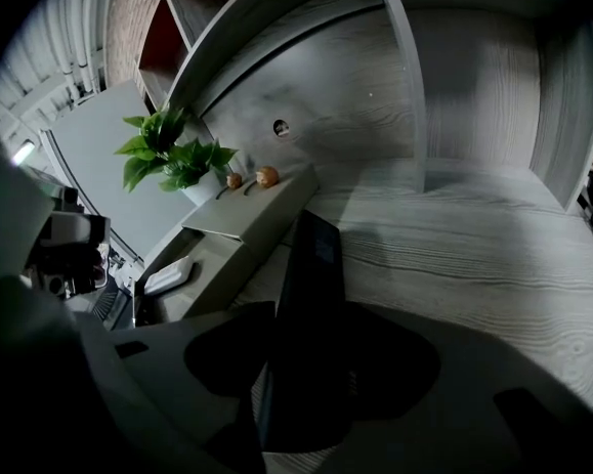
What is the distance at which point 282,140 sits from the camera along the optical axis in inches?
14.71

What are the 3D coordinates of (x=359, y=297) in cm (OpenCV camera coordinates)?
(5.2, 5.1, 11.7)

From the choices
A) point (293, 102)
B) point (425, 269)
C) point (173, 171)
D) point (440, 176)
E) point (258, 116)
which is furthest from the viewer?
point (258, 116)

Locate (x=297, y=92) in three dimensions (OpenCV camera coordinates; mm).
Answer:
(-3, -308, 256)

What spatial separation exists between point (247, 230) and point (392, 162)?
0.290 meters

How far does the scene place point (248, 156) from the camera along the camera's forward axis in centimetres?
48.0

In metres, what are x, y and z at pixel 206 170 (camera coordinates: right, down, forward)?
(-0.242, -0.175, 0.363)

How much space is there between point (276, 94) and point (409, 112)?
28.7 centimetres

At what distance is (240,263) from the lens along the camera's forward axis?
0.166m

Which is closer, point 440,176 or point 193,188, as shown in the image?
point 440,176

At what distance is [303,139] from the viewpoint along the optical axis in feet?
1.117

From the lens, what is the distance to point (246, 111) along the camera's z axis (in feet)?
1.145

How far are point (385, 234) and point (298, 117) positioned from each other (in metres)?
0.328

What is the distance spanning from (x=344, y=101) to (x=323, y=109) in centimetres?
4.9

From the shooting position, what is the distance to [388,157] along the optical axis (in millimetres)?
263

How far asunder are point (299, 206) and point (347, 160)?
0.631 feet

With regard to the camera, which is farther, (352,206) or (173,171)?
(173,171)

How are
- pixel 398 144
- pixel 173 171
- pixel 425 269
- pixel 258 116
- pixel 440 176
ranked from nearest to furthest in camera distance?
pixel 425 269 < pixel 440 176 < pixel 398 144 < pixel 173 171 < pixel 258 116

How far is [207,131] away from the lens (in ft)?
1.522

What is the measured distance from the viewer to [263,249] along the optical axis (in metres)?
0.187

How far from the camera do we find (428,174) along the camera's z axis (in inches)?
7.34

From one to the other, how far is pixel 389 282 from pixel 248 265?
0.147m
